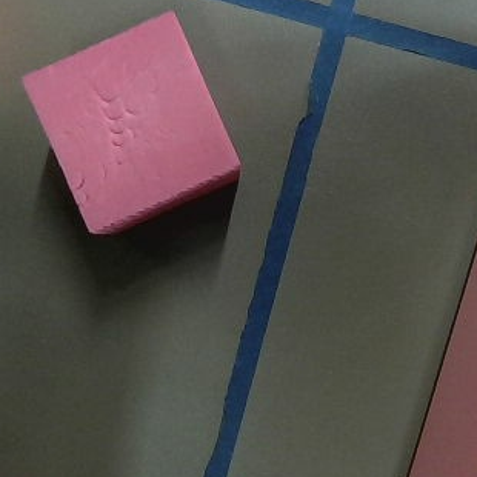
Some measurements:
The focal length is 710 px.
How wide is the resting block seen at (128, 113), for grasping purposes? Reply in plain English. Probably around 5.6 cm.
How far away does the resting block seen at (128, 113) sit from the point where this was shot? Reply in plain English. The depth is 24.4 cm.
